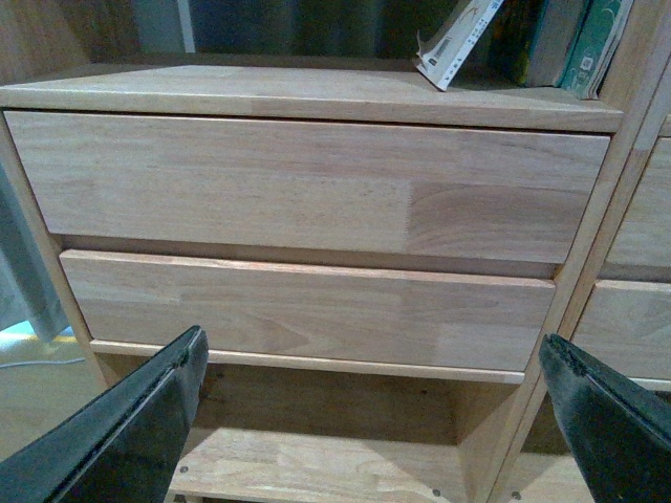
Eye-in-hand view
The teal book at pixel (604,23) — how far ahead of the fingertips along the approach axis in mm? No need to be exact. Something like 339 millimeters.
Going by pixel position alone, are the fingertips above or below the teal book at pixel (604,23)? In the picture, the fingertips are below the teal book at pixel (604,23).
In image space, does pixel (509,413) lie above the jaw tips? No.
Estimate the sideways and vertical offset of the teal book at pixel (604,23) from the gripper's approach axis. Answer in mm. It's 228 millimeters right and 65 millimeters up in the gripper's frame.
